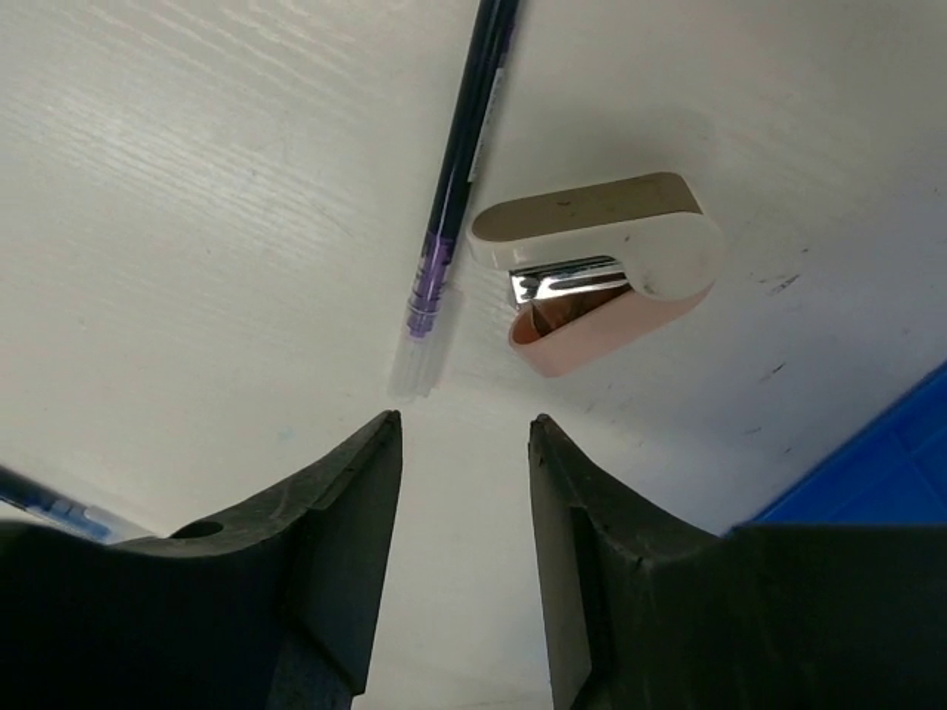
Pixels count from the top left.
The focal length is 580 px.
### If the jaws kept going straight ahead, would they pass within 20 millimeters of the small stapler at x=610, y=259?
no

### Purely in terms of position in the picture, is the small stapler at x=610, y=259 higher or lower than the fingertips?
higher

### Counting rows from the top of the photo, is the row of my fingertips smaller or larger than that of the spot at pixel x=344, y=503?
smaller

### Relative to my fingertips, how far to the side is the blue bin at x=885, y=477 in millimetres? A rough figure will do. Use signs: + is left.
-148

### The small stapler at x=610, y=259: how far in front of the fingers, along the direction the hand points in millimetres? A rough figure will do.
36

